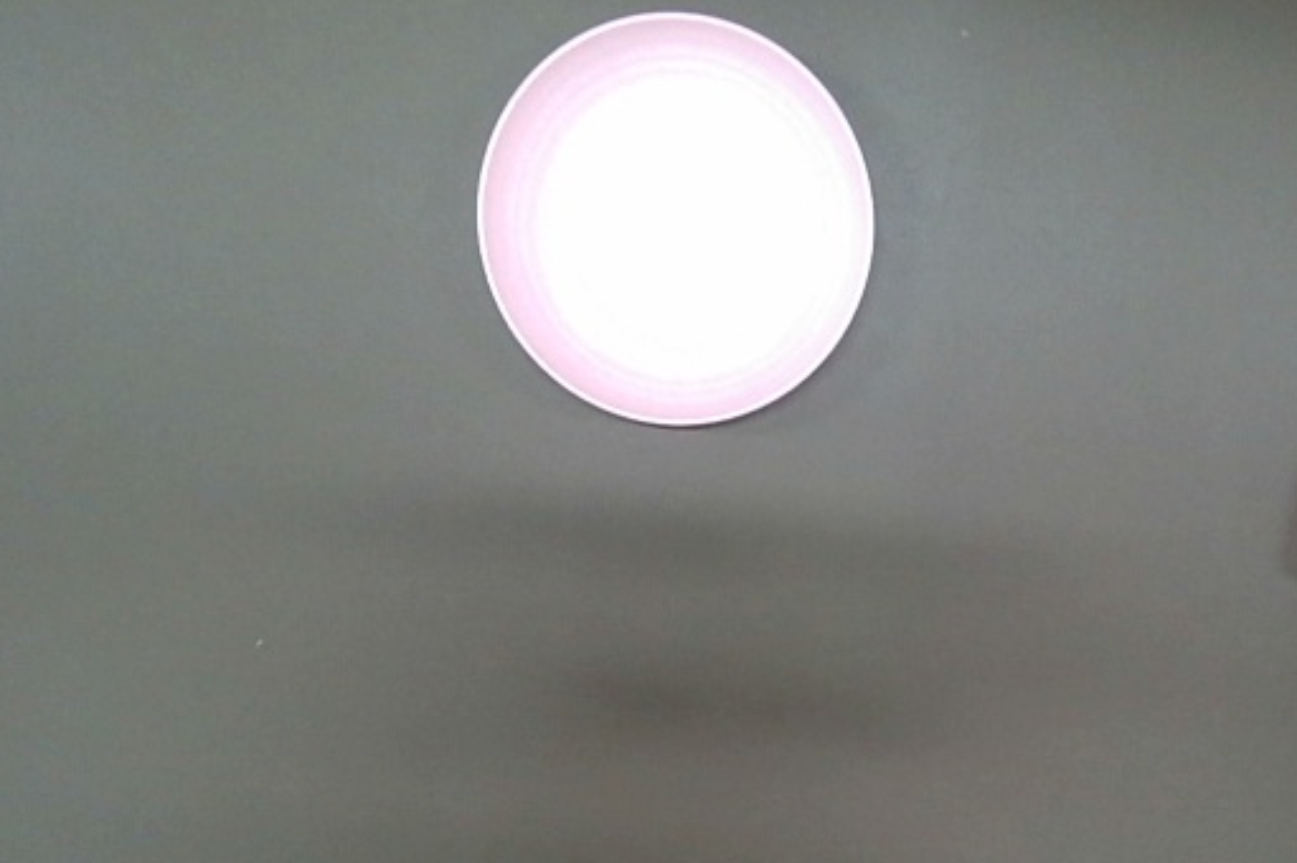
1. I'd like to know the width of the pink plate. Reply in plain English.
The physical width of the pink plate comes out to 197 millimeters.
